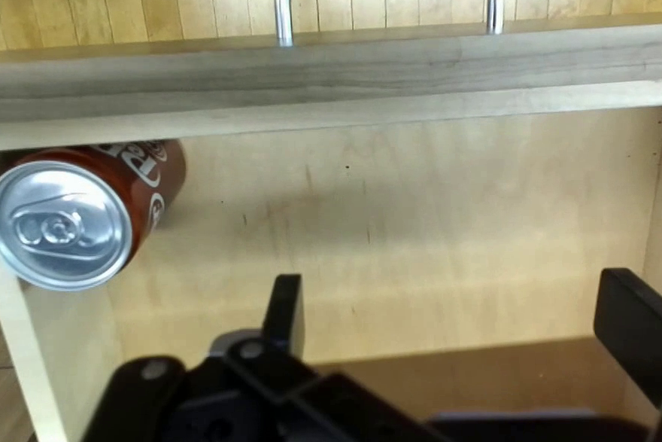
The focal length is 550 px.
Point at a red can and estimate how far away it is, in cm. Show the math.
Position in the image: (80, 200)
Opposite edges: (82, 146), (92, 285)
Span in the image = √((92 - 82)² + (285 - 146)²) = 139 px
True span ≈ 5.5 cm
Depth = focal length · true span / span in the image = 550 · 5.5 / 139 = 21.8 cm
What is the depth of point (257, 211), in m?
0.325
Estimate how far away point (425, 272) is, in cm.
35.2
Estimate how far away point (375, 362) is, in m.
0.371
